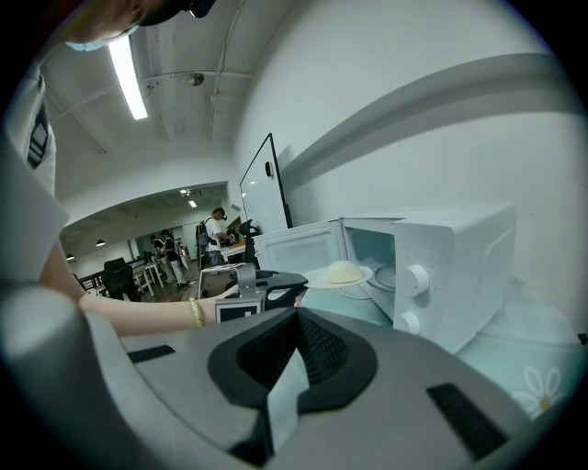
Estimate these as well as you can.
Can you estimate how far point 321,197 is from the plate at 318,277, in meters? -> 0.908 meters
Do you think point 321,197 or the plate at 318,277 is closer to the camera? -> The plate at 318,277
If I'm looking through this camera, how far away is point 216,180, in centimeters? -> 254.8 centimeters
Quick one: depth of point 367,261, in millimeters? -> 536 millimeters
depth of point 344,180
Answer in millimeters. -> 870 millimeters
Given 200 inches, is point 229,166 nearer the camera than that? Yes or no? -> Yes
